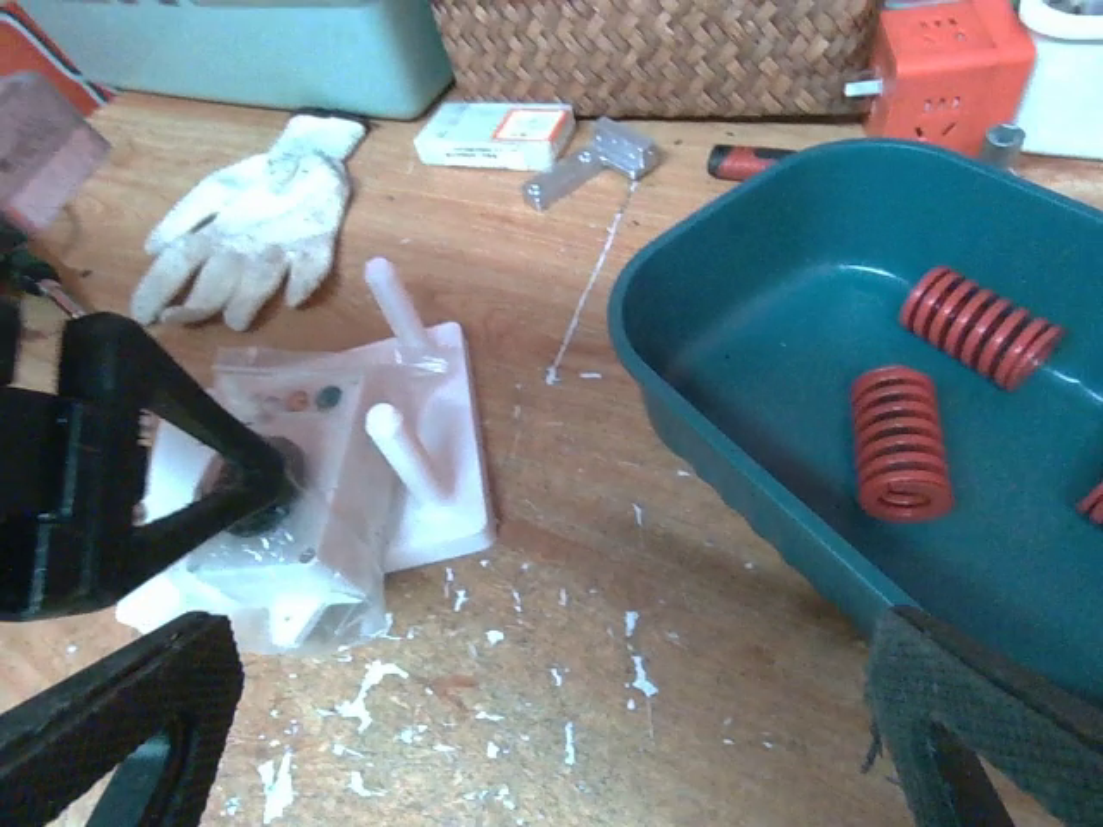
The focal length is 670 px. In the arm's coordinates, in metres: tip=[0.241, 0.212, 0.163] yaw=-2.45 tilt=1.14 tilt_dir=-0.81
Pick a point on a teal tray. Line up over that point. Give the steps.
Teal tray: pixel (741, 371)
Going straight down, the gripper lands at: (639, 802)
Error right in the image ≈ 0.060 m
Error up in the image ≈ 0.165 m
Image right, in the arm's axes = (cos(yaw), sin(yaw)) = (cos(-2.45), sin(-2.45)) = (-0.770, -0.638)
Image up, in the arm's axes = (-sin(yaw), cos(yaw)) = (0.638, -0.770)
Move = error right × image right + error up × image up = 0.060 × (-0.770, -0.638) + 0.165 × (0.638, -0.770) = (0.059, -0.165) m
Goal = tip + move = (0.241, 0.212) + (0.059, -0.165) = (0.300, 0.047) m
Length of the move = √(0.059² + (-0.165)²) = 0.175 m
Lined up to begin with (within 0.02 m)? 0.175 ≥ 0.02, so no
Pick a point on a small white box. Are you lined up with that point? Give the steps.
Small white box: pixel (497, 133)
Going straight down, the gripper lands at: (639, 802)
Error right in the image ≈ -0.058 m
Error up in the image ≈ 0.367 m
Image right, in the arm's axes = (cos(yaw), sin(yaw)) = (cos(-2.45), sin(-2.45)) = (-0.770, -0.638)
Image up, in the arm's axes = (-sin(yaw), cos(yaw)) = (0.638, -0.770)
Move = error right × image right + error up × image up = -0.058 × (-0.770, -0.638) + 0.367 × (0.638, -0.770) = (0.279, -0.246) m
Goal = tip + move = (0.241, 0.212) + (0.279, -0.246) = (0.520, -0.034) m
Length of the move = √(0.279² + (-0.246)²) = 0.372 m
Lined up (within 0.02 m)? 0.372 ≥ 0.02, so no
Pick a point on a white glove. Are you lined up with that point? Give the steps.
White glove: pixel (259, 216)
Going straight down, the gripper lands at: (639, 802)
Error right in the image ≈ -0.223 m
Error up in the image ≈ 0.341 m
Image right, in the arm's axes = (cos(yaw), sin(yaw)) = (cos(-2.45), sin(-2.45)) = (-0.770, -0.638)
Image up, in the arm's axes = (-sin(yaw), cos(yaw)) = (0.638, -0.770)
Move = error right × image right + error up × image up = -0.223 × (-0.770, -0.638) + 0.341 × (0.638, -0.770) = (0.389, -0.120) m
Goal = tip + move = (0.241, 0.212) + (0.389, -0.120) = (0.630, 0.092) m
Length of the move = √(0.389² + (-0.120)²) = 0.407 m
Lined up (within 0.02 m)? 0.407 ≥ 0.02, so no
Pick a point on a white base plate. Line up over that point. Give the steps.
White base plate: pixel (452, 431)
Going straight down, the gripper lands at: (639, 802)
Error right in the image ≈ -0.069 m
Error up in the image ≈ 0.142 m
Image right, in the arm's axes = (cos(yaw), sin(yaw)) = (cos(-2.45), sin(-2.45)) = (-0.770, -0.638)
Image up, in the arm's axes = (-sin(yaw), cos(yaw)) = (0.638, -0.770)
Move = error right × image right + error up × image up = -0.069 × (-0.770, -0.638) + 0.142 × (0.638, -0.770) = (0.144, -0.065) m
Goal = tip + move = (0.241, 0.212) + (0.144, -0.065) = (0.385, 0.147) m
Length of the move = √(0.144² + (-0.065)²) = 0.158 m
Lined up to begin with (within 0.02 m)? 0.158 ≥ 0.02, so no
